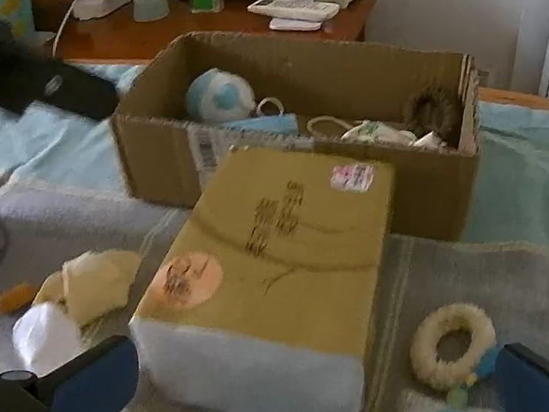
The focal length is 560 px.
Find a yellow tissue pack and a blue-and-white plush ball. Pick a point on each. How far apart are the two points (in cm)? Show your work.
Yellow tissue pack: pixel (278, 272), depth ≈ 22.9 cm
Blue-and-white plush ball: pixel (220, 97), depth ≈ 38.2 cm
Gap across the image ≈ 12.0 cm
Depth gap = 38.2 − 22.9 = 15.3 cm
Straight-line distance = √(gap across the image² + depth gap²) = √(12.0² + 15.3²) = 19.4 cm
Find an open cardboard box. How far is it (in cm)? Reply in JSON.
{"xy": [432, 187], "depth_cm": 30.7}
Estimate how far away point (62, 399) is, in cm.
9.6
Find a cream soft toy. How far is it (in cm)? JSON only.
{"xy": [92, 279], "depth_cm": 27.2}
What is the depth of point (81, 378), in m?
0.10
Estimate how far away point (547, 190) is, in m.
0.37
